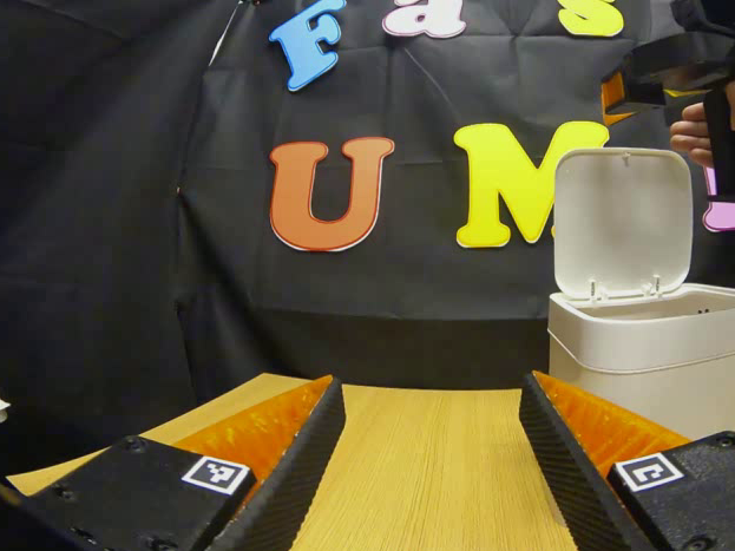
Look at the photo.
Locate the small white plastic desktop bin and estimate the distance from the camera (centimeters). (x=661, y=359), 19 centimetres
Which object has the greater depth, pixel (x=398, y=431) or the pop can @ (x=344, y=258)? The camera can't see the pop can from here.
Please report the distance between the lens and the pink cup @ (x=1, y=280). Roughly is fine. There isn't a pink cup in this view.
How far from the camera would you say the light wooden tabletop @ (x=419, y=500) is? Roughly is fine. Depth: 37 centimetres.
What distance is pixel (x=529, y=299) from the camera at? Roughly is fine. It's about 68 centimetres away.
Has pixel (x=425, y=140) got more than 100 centimetres of space between it and the camera? (Y/N) N
